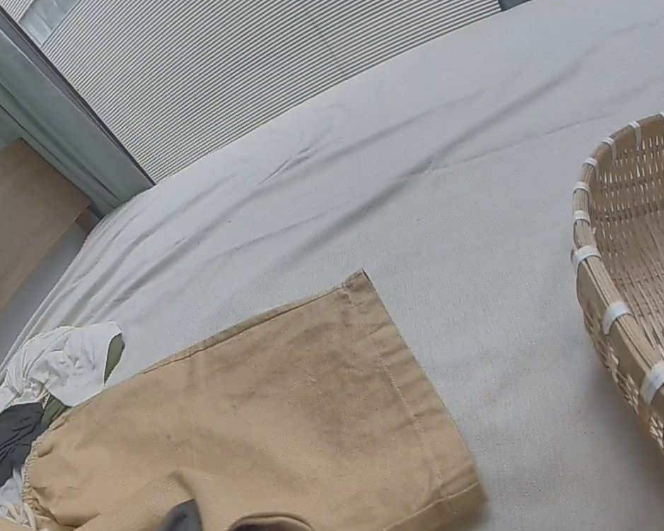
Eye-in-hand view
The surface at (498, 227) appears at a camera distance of 34.1 centimeters.
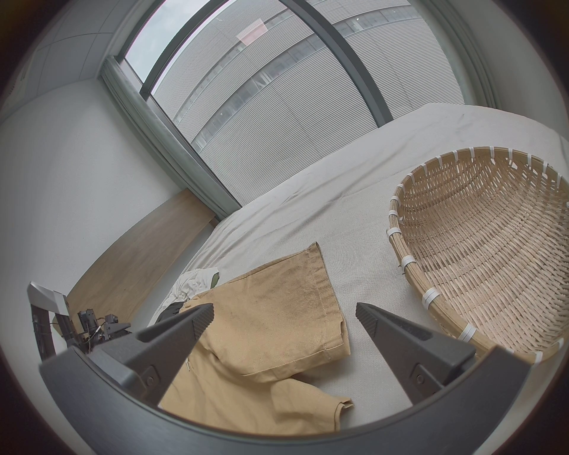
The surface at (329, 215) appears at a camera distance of 38.0 centimeters.
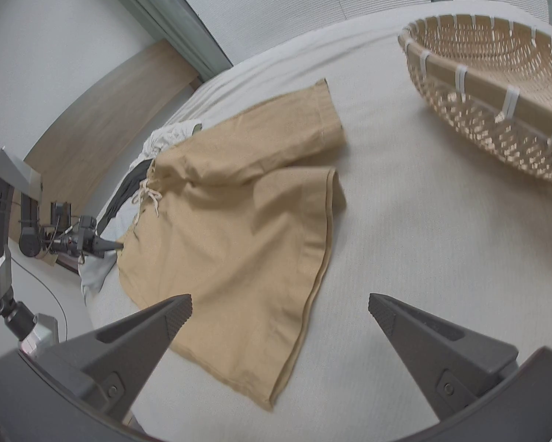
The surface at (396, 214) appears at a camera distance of 13.1 centimeters.
